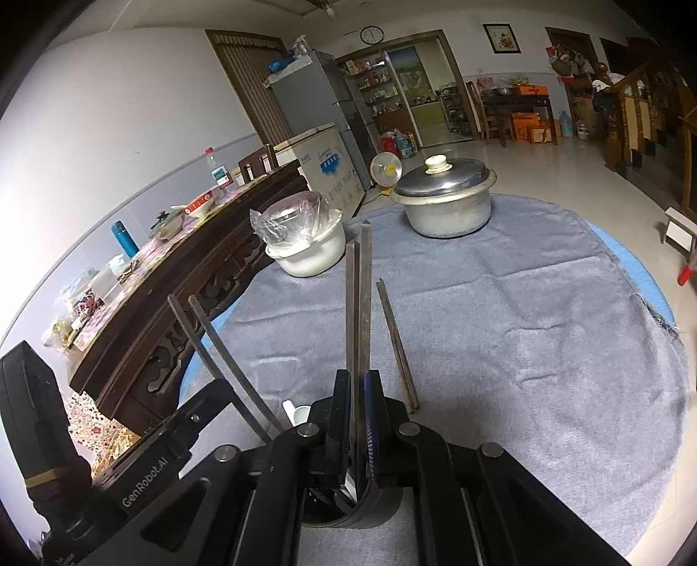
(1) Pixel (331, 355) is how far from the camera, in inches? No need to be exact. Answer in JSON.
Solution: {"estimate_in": 15}
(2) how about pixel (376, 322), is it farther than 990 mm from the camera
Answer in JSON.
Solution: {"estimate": false}
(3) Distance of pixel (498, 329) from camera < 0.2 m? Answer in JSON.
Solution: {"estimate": false}
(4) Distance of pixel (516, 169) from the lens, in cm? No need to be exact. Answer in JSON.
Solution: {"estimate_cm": 211}
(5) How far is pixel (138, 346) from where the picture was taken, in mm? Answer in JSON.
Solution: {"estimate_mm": 405}
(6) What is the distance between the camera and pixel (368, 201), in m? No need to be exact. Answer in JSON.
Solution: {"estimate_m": 2.56}
